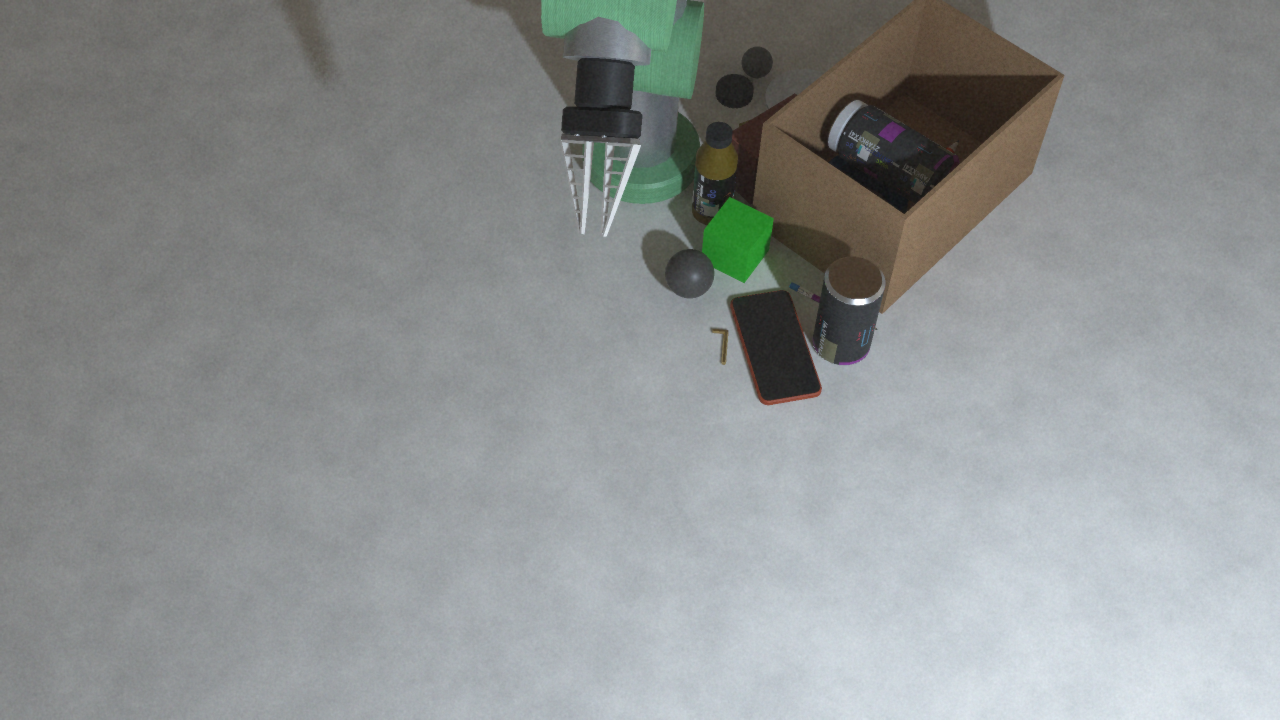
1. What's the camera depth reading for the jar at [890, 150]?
Approximately 1.9 meters
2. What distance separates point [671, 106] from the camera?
Approximately 1.9 meters
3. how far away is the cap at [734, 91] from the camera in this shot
Approximately 2.1 meters
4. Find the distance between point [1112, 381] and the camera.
Approximately 1.9 meters
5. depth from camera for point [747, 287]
Approximately 1.9 meters
